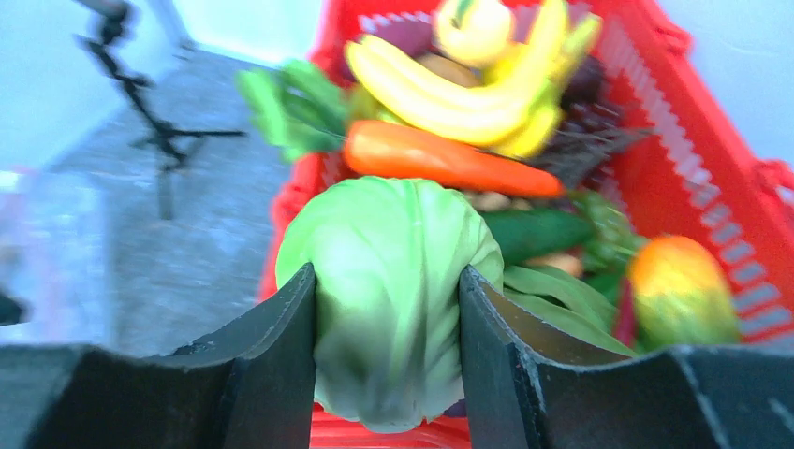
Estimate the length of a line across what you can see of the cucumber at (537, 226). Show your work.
Physical size ≈ 3.8 cm
Opposite edges: (536, 209), (540, 255)
Apparent size = √((540 - 536)² + (255 - 209)²) = 46 px
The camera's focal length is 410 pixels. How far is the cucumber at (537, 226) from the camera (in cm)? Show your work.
Depth = focal length · physical size / apparent size = 410 · 3.8 / 46 = 33.9 cm
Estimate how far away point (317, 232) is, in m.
0.136
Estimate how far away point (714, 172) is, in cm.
29.1
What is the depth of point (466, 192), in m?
0.335
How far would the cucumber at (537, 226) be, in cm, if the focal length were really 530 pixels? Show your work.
Depth = focal length · physical size / apparent size = 530 · 3.8 / 46 = 43.8 cm
